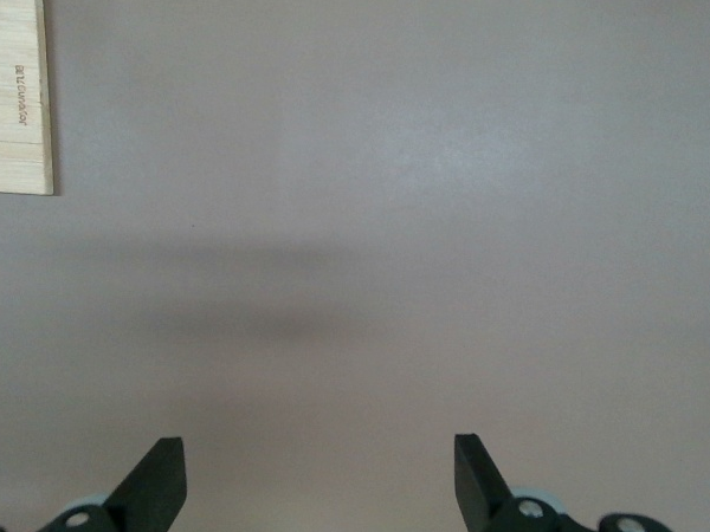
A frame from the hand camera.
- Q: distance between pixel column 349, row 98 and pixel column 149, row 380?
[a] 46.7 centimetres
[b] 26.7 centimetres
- a
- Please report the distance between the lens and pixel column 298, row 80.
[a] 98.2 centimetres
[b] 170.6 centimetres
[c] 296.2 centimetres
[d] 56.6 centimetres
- d
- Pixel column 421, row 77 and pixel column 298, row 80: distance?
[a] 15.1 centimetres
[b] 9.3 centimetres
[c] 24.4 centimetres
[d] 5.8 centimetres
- a
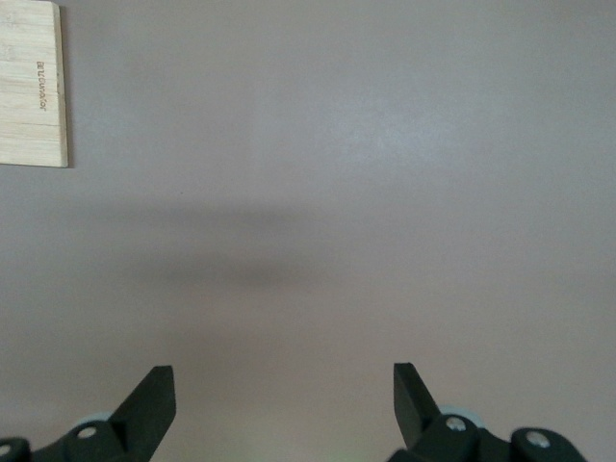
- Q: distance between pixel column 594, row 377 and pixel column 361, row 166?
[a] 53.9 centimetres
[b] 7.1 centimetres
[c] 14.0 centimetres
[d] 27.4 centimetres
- a
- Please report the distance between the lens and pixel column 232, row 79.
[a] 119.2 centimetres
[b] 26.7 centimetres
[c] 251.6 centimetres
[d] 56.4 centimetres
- d
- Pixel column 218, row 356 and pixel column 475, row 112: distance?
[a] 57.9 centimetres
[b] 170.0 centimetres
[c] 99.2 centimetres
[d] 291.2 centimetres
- a
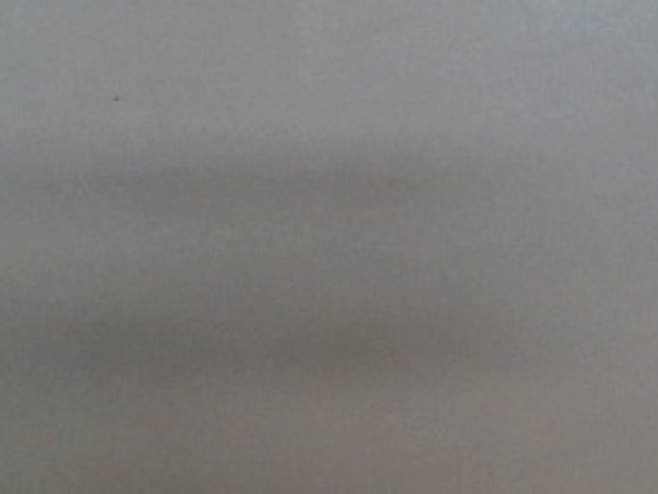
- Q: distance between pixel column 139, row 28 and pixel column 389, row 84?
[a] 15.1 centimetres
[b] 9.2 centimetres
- a
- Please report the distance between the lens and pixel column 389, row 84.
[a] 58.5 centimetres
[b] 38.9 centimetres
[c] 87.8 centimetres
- a
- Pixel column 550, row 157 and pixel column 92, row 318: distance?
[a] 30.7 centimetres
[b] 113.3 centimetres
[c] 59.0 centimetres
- a
